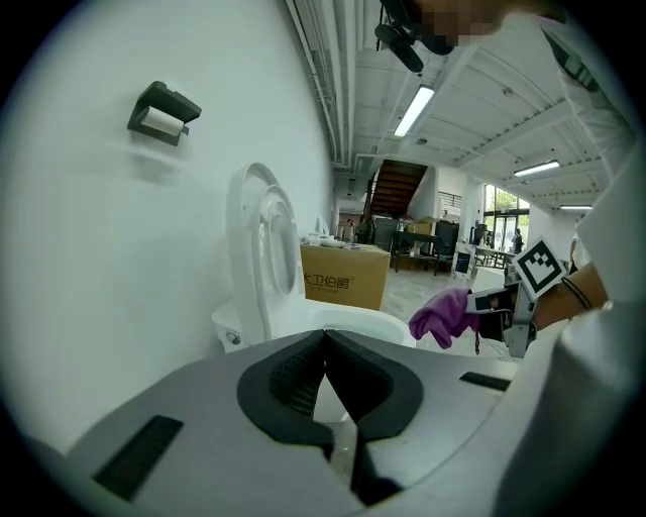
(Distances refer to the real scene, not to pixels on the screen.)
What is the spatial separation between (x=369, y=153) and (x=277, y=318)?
3771 mm

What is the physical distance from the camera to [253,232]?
338mm

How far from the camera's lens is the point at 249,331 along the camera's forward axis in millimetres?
358

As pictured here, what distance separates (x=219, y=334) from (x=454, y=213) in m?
4.95

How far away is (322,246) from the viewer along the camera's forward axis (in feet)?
3.27

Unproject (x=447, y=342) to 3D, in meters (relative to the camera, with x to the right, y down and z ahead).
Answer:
(0.203, 0.133, 0.185)

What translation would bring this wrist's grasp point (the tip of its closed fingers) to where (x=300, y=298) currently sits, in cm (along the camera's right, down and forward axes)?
(-10.2, 12.6, 58.2)

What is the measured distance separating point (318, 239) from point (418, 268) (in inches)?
123.62

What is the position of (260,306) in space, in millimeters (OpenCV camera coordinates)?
(-146, 114, 351)

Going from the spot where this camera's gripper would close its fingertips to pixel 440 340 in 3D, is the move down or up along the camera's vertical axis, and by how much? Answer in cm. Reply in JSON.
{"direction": "down", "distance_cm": 7.9}

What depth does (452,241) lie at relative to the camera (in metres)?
3.14

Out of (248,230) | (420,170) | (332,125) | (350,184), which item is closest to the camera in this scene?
(248,230)

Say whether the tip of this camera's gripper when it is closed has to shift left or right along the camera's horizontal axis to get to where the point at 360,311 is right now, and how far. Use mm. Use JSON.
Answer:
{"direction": "right", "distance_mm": 174}

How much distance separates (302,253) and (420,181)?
431.2cm

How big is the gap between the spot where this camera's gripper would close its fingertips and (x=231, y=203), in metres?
0.36

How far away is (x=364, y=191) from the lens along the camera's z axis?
14.466 ft

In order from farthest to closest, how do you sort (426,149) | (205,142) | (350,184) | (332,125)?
(350,184) → (426,149) → (332,125) → (205,142)

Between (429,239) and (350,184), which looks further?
(350,184)

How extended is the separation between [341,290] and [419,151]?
373.9 cm

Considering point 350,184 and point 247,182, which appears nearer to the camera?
point 247,182

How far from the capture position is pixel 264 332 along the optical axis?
360mm

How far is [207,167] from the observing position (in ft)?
1.39

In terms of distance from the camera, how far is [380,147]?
2845 millimetres

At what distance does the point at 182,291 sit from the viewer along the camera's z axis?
392 mm

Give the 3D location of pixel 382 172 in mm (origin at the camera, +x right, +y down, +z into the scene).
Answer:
(1634, -2338, 3587)

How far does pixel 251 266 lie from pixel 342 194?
15.916 feet

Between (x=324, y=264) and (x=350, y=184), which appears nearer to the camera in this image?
(x=324, y=264)
